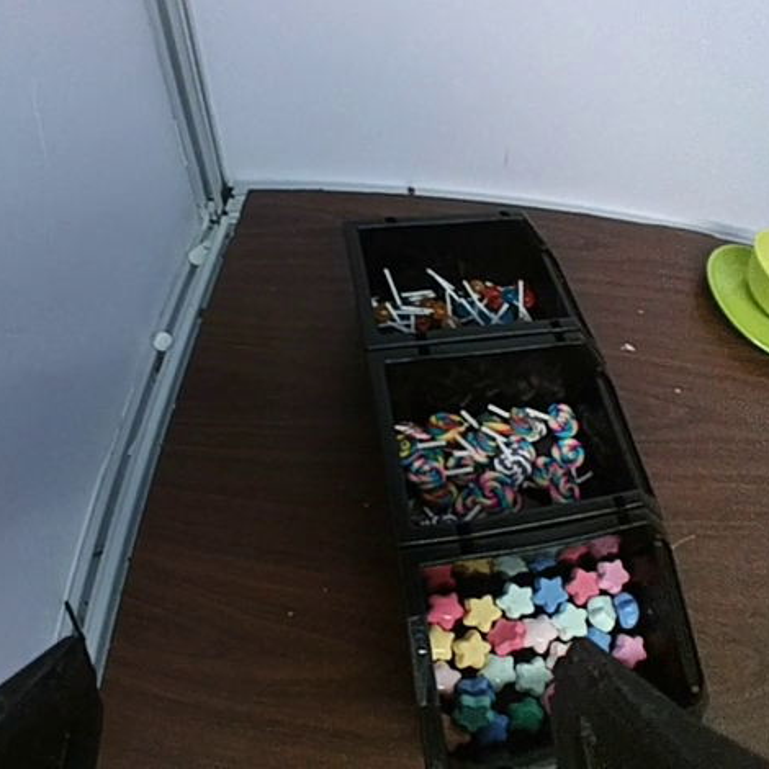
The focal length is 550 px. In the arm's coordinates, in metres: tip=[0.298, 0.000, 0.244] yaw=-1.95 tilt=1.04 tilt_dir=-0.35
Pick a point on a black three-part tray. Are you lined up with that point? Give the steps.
Black three-part tray: at (537, 360)
Spot straight below the gripper: (346, 713)
Gap right in the picture ~ 0.127 m
Gap up in the picture ~ 0.199 m
Picture right, in the arm's axes = (cos(yaw), sin(yaw)) = (cos(-1.95), sin(-1.95)) = (-0.370, -0.929)
Picture up, in the arm's axes = (-sin(yaw), cos(yaw)) = (0.929, -0.370)
Move = gap right * picture right + gap up * picture up = 0.127 * (-0.370, -0.929) + 0.199 * (0.929, -0.370) = (0.138, -0.192) m
New position = tip + move = (0.298, 0.000) + (0.138, -0.192) = (0.436, -0.192) m
Length of the move = sqrt(0.138**2 + (-0.192)**2) = 0.236 m
Lined up (within 0.02 m)? 0.236 >= 0.02, so no
